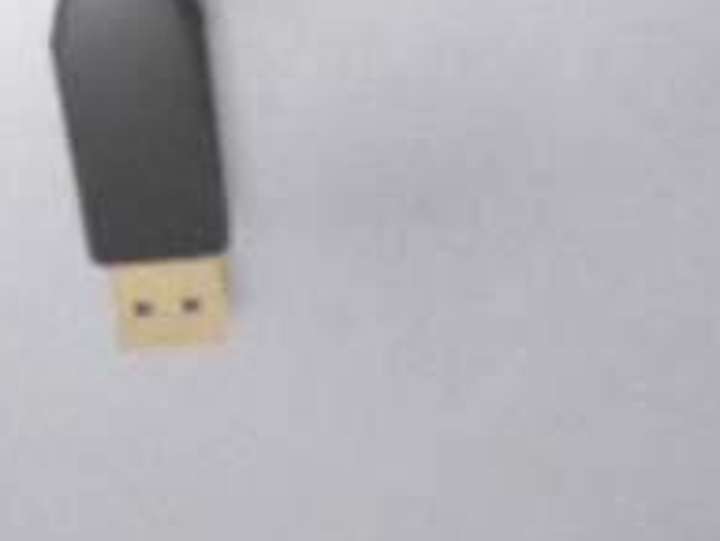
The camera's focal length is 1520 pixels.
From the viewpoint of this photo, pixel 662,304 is 17.5 centimeters away.
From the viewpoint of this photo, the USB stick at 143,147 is 15.2 centimeters away.
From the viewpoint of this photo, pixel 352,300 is 17.2 centimeters away.
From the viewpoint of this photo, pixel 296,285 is 17.0 centimeters away.
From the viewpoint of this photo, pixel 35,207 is 16.3 centimeters away.
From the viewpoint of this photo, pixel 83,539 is 18.9 centimeters away.
